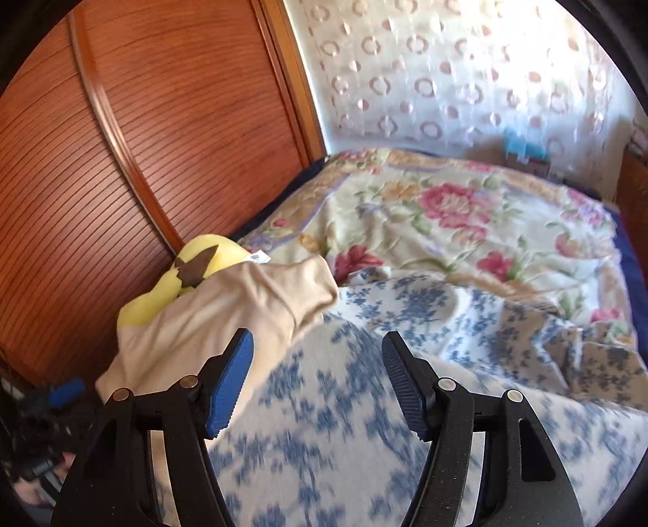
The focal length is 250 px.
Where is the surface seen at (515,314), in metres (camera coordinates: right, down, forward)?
(0.395, 0.091, 0.375)

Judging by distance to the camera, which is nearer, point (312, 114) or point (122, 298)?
point (122, 298)

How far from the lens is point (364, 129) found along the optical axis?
166.2cm

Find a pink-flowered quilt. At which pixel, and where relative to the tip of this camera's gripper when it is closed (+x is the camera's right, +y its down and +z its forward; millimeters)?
(445, 219), offset (397, -190, 563)

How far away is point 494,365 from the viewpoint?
34.6 cm

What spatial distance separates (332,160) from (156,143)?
780 mm

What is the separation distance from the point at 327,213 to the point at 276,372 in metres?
0.64

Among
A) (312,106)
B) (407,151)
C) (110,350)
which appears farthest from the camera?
(312,106)

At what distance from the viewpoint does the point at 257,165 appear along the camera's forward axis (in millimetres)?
851

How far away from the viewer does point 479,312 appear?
416mm

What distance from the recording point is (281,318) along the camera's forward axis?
18.3 cm

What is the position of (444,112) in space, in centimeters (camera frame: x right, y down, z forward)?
(83.6, -102.0, 124.8)

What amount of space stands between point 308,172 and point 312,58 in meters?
1.19

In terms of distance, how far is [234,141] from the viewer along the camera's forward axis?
73.6cm

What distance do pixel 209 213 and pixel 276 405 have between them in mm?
700

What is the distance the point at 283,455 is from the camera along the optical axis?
0.498 feet

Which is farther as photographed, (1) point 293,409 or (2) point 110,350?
(2) point 110,350

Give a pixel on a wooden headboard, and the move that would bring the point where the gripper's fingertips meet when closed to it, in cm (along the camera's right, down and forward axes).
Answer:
[162,121], offset (-43.4, -44.6, 37.9)

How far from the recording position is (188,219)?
0.68m
